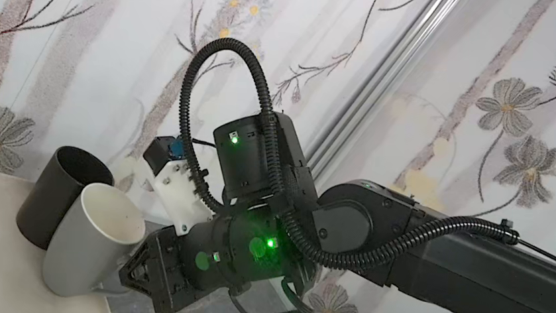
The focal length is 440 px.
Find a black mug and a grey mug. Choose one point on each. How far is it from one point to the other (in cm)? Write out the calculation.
Black mug: pixel (44, 214), depth ≈ 51.9 cm
Grey mug: pixel (97, 237), depth ≈ 45.0 cm
Gap in the image plane ≈ 8.3 cm
Depth gap = 51.9 - 45.0 = 6.9 cm
Total distance = sqrt(gap in the image plane^2 + depth gap^2) = sqrt(8.3^2 + 6.9^2) = 10.8 cm
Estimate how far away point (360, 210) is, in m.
0.316
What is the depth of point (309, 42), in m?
0.814
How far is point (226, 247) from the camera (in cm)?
37.8
